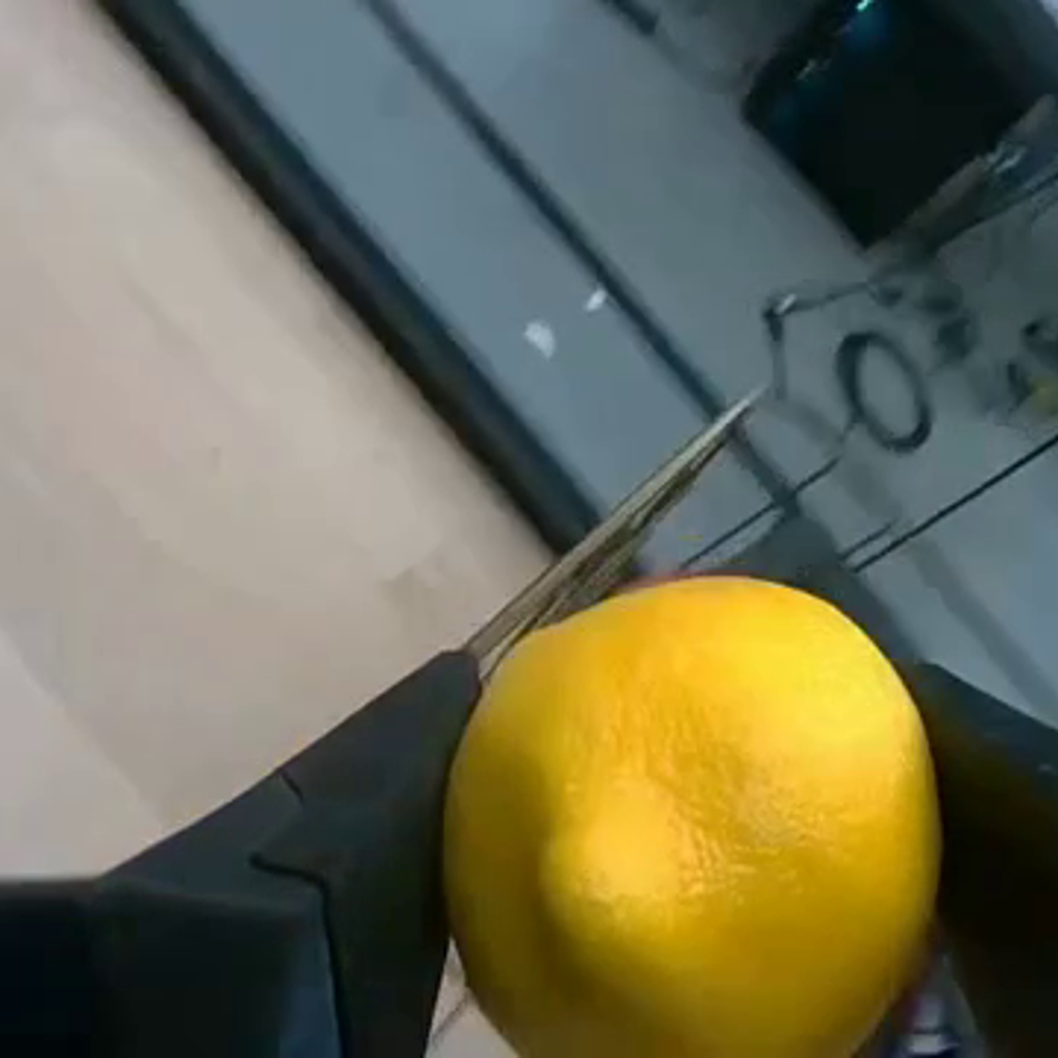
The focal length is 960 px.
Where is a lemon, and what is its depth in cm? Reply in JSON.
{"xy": [697, 833], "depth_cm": 7.5}
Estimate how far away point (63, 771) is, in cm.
24.7
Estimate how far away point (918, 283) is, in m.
2.389
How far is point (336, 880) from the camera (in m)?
0.061
